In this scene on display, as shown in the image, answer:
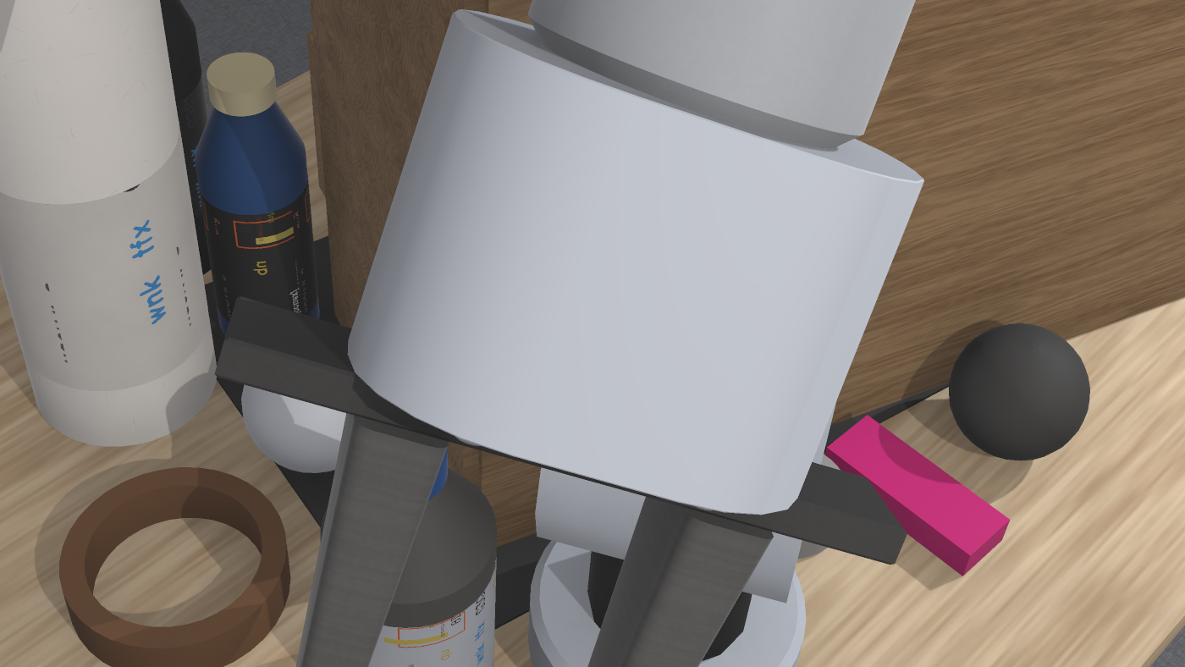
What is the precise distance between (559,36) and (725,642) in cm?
50.3

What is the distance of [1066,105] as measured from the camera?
0.74 m

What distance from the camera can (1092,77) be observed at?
0.73 metres

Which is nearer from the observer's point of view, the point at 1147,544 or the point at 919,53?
the point at 919,53

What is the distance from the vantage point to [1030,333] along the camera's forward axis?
79.5cm

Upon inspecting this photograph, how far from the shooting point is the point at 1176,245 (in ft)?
2.85

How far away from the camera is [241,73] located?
0.75 m

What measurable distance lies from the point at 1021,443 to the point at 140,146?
42.2cm

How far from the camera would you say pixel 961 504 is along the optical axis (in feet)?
2.57

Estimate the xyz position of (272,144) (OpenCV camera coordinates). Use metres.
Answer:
(-0.146, -0.086, 0.763)

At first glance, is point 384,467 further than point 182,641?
No

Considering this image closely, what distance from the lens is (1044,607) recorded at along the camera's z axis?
76.5 centimetres

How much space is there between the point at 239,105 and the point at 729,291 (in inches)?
22.14

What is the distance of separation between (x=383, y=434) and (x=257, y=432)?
542mm

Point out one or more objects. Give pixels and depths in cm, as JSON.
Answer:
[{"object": "ball", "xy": [1019, 392], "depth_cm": 77.9}, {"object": "block", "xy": [921, 495], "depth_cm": 78.6}]

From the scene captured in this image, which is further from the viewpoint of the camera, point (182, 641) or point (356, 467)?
point (182, 641)

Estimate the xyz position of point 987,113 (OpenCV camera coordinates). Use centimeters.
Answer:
(16.9, -9.4, 71.4)

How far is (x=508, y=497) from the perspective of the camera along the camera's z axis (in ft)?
2.45
